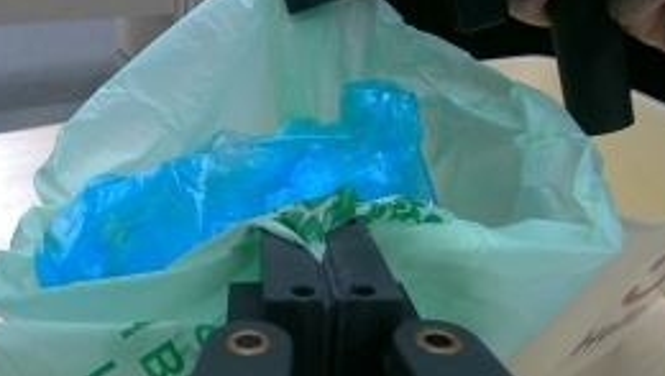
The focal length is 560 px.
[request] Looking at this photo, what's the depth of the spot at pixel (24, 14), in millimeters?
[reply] 1463
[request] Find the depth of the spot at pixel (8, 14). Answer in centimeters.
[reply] 143.8
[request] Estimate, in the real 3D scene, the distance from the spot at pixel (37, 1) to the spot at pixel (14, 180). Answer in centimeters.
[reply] 131.3
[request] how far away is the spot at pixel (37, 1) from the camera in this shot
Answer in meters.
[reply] 1.466
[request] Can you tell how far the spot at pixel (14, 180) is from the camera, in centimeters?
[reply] 40.1
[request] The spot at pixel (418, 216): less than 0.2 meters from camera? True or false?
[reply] true
